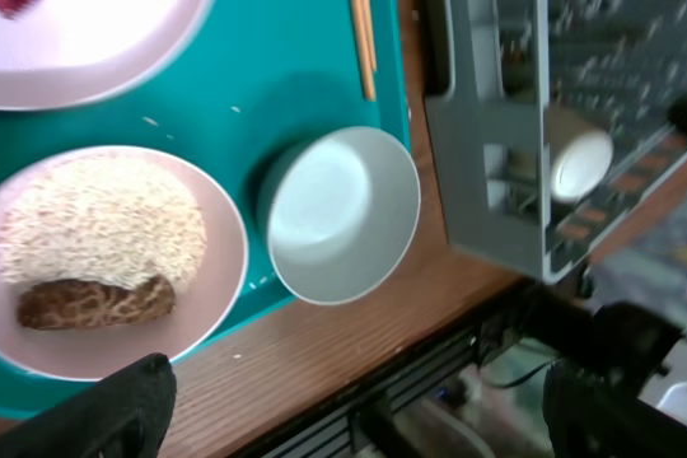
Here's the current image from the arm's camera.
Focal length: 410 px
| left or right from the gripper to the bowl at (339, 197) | left |
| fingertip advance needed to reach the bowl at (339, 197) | 22 cm |
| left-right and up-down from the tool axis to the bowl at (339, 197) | left by 2 cm and down by 4 cm |
